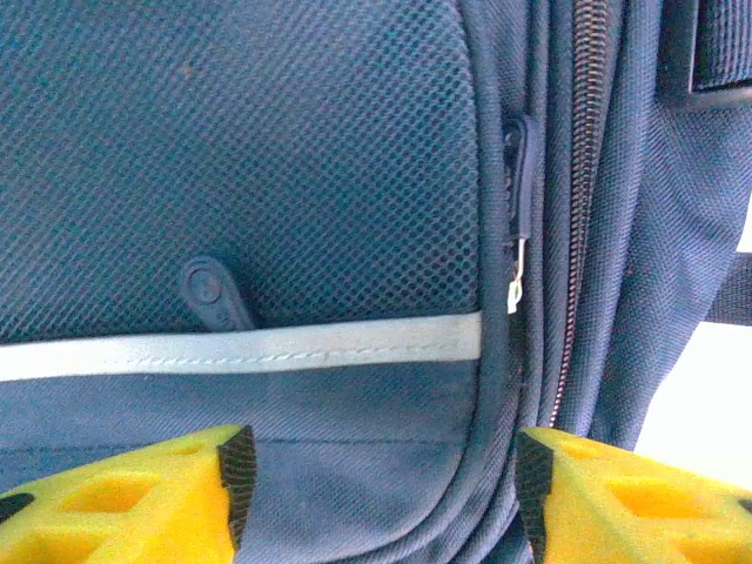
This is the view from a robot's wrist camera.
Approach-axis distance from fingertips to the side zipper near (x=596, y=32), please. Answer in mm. The side zipper near (x=596, y=32) is 41 millimeters ahead.
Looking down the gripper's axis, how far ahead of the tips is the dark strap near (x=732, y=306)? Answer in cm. Roughly 6.1 centimeters ahead of the tips.
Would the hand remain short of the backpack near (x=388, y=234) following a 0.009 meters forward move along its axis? Yes
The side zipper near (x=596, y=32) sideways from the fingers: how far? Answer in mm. Estimate: 44 millimeters to the right.
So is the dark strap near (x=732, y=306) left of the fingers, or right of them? The answer is right.
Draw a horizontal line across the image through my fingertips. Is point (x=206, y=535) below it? Yes.
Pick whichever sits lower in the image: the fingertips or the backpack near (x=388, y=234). The fingertips are lower in the image.
